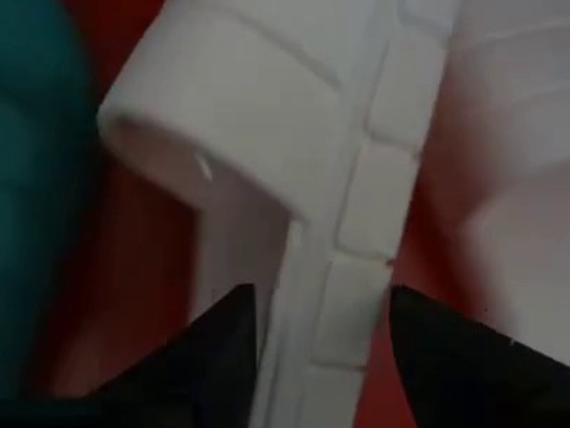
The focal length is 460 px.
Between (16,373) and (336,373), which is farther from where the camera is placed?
(16,373)

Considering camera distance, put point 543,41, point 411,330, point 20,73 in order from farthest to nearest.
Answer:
point 543,41, point 20,73, point 411,330

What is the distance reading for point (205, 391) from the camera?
0.197 feet

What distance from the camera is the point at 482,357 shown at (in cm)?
6.8

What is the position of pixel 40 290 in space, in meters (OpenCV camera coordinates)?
(-0.073, 0.023, 0.136)

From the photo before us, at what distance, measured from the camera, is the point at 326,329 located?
104 mm

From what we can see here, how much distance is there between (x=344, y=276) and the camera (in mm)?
105

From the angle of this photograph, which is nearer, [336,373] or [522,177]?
[336,373]

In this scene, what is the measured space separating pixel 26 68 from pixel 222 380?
113 mm

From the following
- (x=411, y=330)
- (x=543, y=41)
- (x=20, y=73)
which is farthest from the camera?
(x=543, y=41)

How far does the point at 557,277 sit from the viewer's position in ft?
0.64

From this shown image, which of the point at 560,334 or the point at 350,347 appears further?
the point at 560,334

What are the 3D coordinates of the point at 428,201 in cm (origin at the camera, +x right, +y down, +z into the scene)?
(6.2, -0.5, 20.1)

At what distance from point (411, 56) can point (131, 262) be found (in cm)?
12.4

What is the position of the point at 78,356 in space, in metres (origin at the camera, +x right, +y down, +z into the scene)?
(-0.077, 0.053, 0.169)

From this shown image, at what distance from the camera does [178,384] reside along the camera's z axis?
6.0 cm

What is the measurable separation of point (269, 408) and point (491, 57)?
144 mm

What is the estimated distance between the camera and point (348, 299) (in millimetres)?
105

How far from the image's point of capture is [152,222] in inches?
7.08

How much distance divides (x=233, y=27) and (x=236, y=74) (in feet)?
0.03

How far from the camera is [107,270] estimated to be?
0.17 metres

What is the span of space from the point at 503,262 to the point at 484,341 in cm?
13.0

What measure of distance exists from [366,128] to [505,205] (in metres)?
0.11
